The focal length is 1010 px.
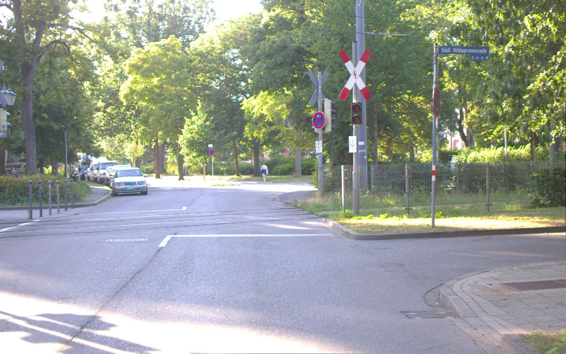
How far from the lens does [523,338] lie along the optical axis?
8.83 meters

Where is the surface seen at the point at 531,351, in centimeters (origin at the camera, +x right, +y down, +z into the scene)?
(193, 137, 781)

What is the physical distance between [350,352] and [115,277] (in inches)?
241

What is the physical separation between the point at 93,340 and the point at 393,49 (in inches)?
1232

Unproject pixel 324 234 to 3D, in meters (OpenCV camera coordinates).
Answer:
(0.90, 1.26, 20.90)

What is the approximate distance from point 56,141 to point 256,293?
142 ft

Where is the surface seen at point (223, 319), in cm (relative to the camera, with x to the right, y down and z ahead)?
(-58, 146, 1016)

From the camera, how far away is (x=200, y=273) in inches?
562

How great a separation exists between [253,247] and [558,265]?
5.77 meters

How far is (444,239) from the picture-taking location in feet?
61.2

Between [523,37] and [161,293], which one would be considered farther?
[523,37]

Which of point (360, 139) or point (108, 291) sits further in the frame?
point (360, 139)

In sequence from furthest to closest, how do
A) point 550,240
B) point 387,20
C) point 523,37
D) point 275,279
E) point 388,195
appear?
point 387,20 → point 388,195 → point 523,37 → point 550,240 → point 275,279

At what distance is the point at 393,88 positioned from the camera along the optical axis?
131ft

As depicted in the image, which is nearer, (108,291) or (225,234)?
(108,291)

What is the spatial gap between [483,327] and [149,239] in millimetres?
11050

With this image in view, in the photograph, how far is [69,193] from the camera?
3731 cm

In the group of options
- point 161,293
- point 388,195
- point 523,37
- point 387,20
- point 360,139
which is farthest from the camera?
point 360,139

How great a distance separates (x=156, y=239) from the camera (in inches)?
775

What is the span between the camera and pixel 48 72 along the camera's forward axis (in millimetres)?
54057

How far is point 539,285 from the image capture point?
11.7 meters

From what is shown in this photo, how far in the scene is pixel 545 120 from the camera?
2482cm

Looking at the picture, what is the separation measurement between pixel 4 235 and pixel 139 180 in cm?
3039
